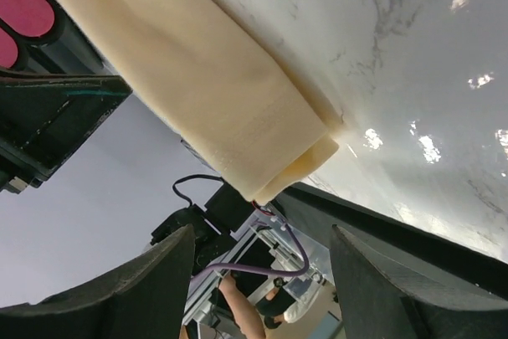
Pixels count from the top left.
[request] Please estimate how far the pale yellow-cream cloth t-shirt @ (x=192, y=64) lies ahead of the gripper tips along its pointing axis. (in cm) Just the number.
[reply] 3.7
[request] By how much, and which way, is the pale yellow-cream cloth t-shirt off to the side of the gripper? (in cm) Just the number. Count right as positive.
[reply] -2.6
